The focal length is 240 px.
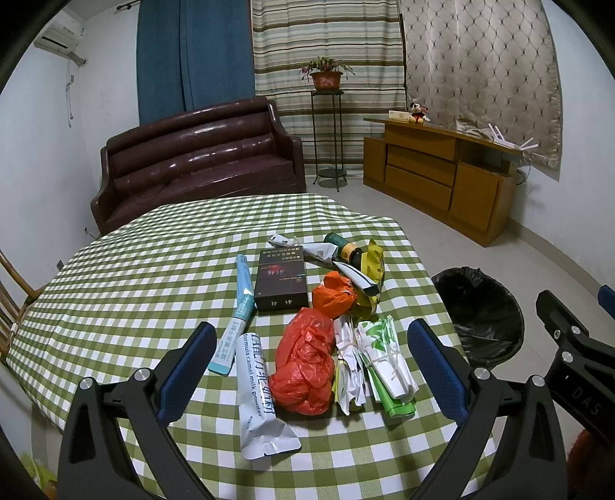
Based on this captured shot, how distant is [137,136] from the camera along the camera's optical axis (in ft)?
5.094

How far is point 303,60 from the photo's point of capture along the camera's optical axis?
1.829 meters

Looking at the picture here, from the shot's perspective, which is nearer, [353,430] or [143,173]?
[353,430]

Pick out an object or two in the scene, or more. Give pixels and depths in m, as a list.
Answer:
- white sachet (258,389): 0.143 m
- green packet (385,357): 0.161 m
- orange wad (333,294): 0.204 m
- bench (205,154): 1.904 m
- red bag (306,362): 0.149 m
- black box (281,278): 0.253 m

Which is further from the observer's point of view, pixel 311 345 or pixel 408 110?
pixel 408 110

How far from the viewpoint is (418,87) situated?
1.678 metres

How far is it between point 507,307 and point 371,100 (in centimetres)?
235.8

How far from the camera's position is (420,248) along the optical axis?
1323 mm

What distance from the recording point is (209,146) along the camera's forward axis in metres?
1.976

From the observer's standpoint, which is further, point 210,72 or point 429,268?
point 210,72

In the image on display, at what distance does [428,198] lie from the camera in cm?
159.8

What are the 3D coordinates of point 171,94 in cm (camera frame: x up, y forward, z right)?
(167.8, 165.6, -143.0)

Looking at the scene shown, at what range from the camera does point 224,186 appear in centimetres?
171.9

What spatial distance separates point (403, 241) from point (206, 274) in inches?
11.30

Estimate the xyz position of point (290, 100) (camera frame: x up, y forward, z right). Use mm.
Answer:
(1668, 2089, -217)

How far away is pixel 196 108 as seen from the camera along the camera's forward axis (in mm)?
1811

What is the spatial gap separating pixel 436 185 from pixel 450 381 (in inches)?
68.58

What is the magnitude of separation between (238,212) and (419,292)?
1.332ft
